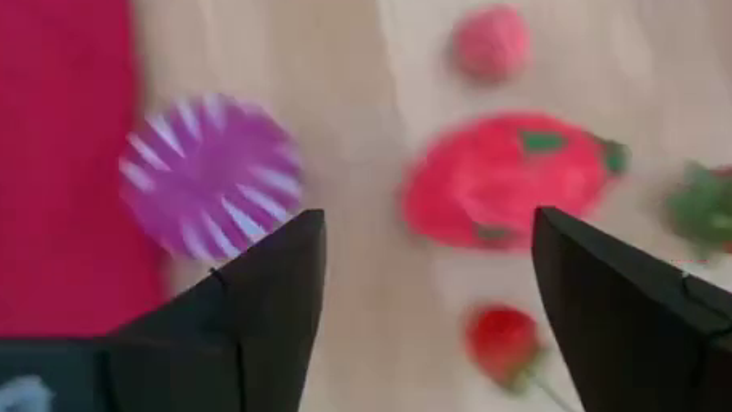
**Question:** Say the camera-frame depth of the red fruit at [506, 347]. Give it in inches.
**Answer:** Approximately 7.0 inches.

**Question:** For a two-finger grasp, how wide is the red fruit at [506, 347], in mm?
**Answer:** 26 millimetres wide.

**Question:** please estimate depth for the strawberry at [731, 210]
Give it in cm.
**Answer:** 18.3 centimetres, roughly.

